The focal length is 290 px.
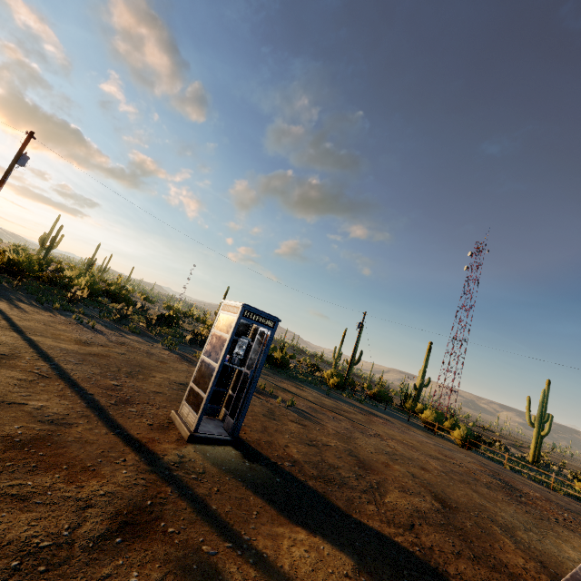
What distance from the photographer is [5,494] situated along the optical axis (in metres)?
2.77

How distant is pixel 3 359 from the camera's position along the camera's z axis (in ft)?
19.1

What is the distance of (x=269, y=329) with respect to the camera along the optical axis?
20.4 feet

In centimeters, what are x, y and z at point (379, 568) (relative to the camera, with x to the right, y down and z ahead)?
(110, 345, 360)

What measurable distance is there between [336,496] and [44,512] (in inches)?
174

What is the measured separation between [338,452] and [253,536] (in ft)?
17.1

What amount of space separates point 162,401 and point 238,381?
193cm

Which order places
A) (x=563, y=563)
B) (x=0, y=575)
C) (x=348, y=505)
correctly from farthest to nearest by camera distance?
(x=563, y=563)
(x=348, y=505)
(x=0, y=575)

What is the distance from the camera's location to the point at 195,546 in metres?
2.96

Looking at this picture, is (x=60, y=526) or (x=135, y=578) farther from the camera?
(x=60, y=526)

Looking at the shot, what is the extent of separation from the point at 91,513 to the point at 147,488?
2.49 feet

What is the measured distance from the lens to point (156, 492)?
357 cm

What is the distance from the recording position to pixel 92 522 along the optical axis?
2783 millimetres

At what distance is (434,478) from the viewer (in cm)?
891

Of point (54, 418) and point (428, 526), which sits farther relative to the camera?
point (428, 526)

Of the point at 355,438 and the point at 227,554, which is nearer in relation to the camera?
the point at 227,554

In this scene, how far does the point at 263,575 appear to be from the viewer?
2900mm

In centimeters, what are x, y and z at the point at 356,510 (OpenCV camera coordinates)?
(115, 384, 507)

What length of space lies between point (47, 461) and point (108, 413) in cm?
187

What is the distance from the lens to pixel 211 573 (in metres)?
2.72

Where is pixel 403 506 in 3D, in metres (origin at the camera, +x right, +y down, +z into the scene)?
(2.30, 4.38, 5.90)

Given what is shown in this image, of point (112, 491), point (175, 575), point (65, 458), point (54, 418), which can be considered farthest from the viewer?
point (54, 418)

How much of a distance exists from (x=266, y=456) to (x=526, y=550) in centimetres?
583
